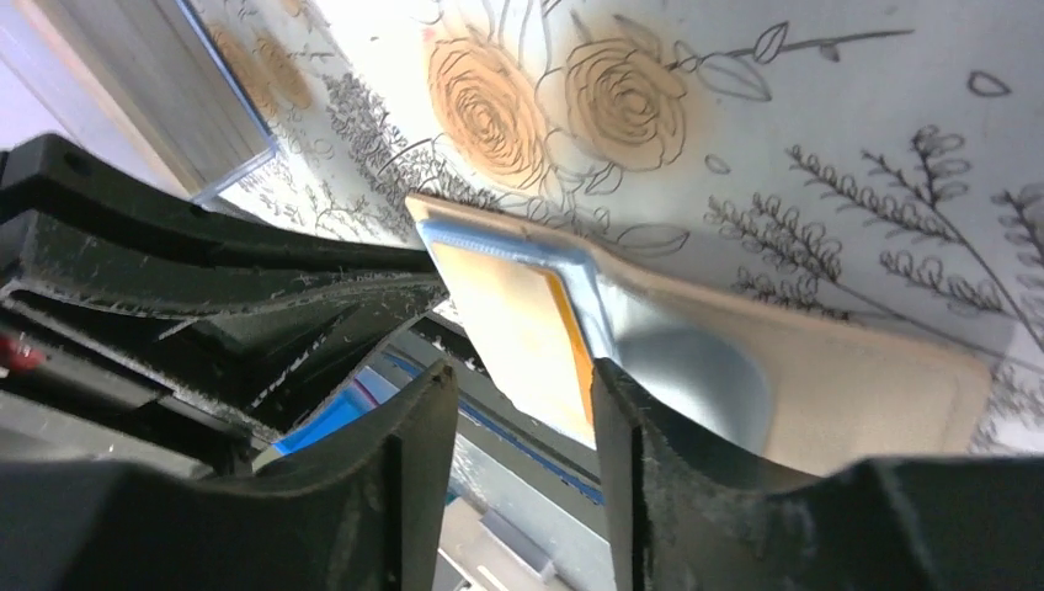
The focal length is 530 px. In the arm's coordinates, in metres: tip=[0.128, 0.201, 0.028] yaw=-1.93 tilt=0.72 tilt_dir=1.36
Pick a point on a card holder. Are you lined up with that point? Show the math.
Card holder: at (850, 382)
Going straight down, the gripper lands at: (556, 334)
Offset right in the picture: about 0.065 m
Offset up in the picture: about 0.041 m, after correcting for the viewing angle (in raw pixels, the point is below the landing spot)
Picture right, in the arm's axes = (cos(yaw), sin(yaw)) = (cos(-1.93), sin(-1.93)) = (-0.352, -0.936)
Picture up, in the arm's axes = (-sin(yaw), cos(yaw)) = (0.936, -0.352)
Move = offset right * picture right + offset up * picture up = 0.065 * (-0.352, -0.936) + 0.041 * (0.936, -0.352) = (0.015, -0.075) m
Target = tip + move = (0.128, 0.201) + (0.015, -0.075) = (0.143, 0.126) m
Length of the move = sqrt(0.015^2 + (-0.075)^2) = 0.076 m
Lined up (within 0.02 m)? 0.076 >= 0.02, so no
